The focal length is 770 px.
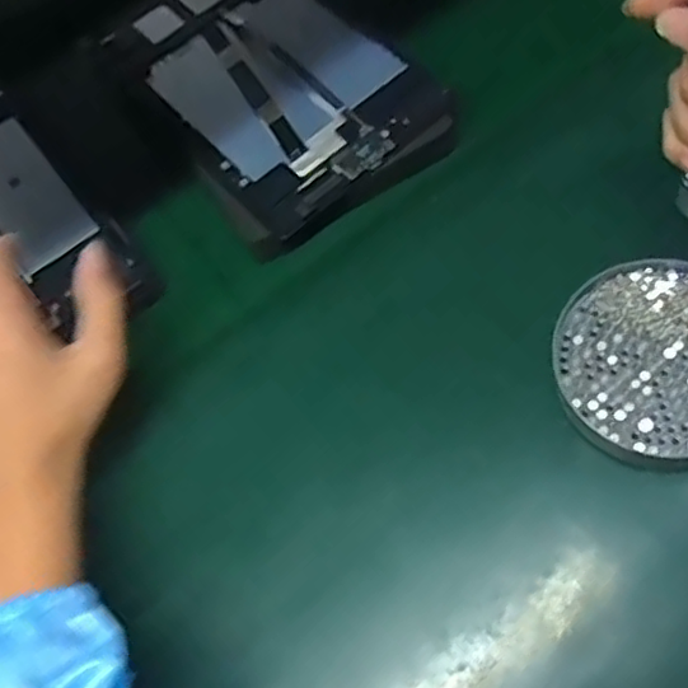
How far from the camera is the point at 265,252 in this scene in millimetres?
488

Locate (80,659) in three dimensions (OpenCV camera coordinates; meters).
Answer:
(-0.103, 0.125, 0.312)

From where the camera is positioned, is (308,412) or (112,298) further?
(308,412)

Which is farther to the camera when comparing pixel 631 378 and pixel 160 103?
pixel 160 103

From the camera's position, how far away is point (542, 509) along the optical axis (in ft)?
1.302

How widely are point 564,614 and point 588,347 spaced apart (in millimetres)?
142

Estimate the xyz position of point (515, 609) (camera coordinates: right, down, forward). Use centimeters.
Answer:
(8.5, 13.1, 37.0)

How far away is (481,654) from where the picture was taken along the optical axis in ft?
1.196

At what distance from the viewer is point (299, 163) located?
0.499 metres

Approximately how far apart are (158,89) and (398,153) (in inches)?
6.99

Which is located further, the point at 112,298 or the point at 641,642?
the point at 112,298

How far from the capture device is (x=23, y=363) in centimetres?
38.5

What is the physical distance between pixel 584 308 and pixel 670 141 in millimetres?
104

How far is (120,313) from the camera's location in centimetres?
40.8

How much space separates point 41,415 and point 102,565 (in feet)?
0.282

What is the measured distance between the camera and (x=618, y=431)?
38.7cm

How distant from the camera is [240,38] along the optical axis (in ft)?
1.834

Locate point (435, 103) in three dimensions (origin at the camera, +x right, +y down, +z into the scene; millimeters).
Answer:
(60, -155, 506)

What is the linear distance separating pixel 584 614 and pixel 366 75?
0.360m

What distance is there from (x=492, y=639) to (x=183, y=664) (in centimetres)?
15.2

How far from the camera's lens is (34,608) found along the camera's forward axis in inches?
12.74

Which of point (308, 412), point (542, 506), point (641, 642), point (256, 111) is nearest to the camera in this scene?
point (641, 642)

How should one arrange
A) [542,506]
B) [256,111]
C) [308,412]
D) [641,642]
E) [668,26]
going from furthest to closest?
[256,111] → [308,412] → [542,506] → [641,642] → [668,26]
